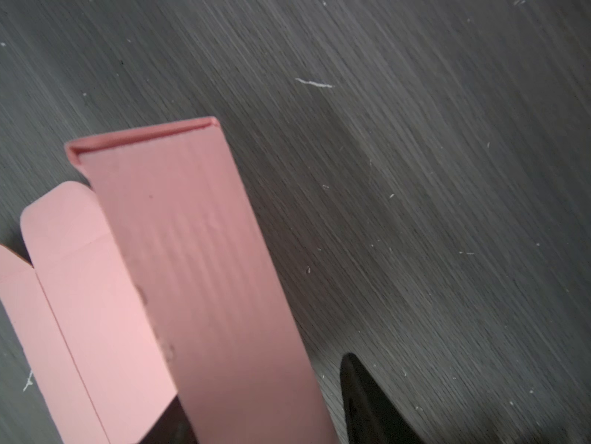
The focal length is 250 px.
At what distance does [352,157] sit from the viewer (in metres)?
0.163

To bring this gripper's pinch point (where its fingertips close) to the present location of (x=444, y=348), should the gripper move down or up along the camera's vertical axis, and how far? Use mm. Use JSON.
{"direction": "down", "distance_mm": 28}

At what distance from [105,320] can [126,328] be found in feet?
0.056

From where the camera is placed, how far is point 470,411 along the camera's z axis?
175mm

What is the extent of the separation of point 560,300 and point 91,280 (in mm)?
315

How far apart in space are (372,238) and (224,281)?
4.67 inches

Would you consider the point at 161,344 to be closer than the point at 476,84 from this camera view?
Yes

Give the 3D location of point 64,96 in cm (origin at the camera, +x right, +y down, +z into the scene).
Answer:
(-16.3, -8.3, 16.5)

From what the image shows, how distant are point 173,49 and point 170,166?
13.7 centimetres

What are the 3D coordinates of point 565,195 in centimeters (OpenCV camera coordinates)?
(16.3, -1.5, 16.2)

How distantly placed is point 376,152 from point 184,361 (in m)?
0.148

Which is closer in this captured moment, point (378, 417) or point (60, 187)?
point (378, 417)

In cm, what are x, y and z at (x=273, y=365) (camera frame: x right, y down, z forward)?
(-0.7, 4.2, 7.6)

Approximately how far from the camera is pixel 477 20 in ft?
0.507

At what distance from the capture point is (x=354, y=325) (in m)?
0.172

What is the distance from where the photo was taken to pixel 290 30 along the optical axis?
15.7 cm

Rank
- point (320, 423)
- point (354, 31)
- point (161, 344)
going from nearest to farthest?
1. point (161, 344)
2. point (320, 423)
3. point (354, 31)

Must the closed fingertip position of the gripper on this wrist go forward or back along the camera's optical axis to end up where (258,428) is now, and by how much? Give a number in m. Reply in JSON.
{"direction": "back", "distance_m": 0.022}

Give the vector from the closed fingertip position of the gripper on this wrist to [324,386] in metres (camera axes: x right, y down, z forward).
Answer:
(0.027, 0.057, 0.083)

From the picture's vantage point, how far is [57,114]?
6.53 inches

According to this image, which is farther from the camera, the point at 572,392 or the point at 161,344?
the point at 572,392

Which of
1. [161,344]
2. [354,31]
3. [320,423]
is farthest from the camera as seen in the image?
[354,31]

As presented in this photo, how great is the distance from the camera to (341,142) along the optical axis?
162mm

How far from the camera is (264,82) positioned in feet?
0.526

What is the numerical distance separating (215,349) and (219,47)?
0.554 feet

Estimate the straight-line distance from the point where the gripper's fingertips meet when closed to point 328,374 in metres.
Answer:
0.100

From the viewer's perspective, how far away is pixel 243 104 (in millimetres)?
162
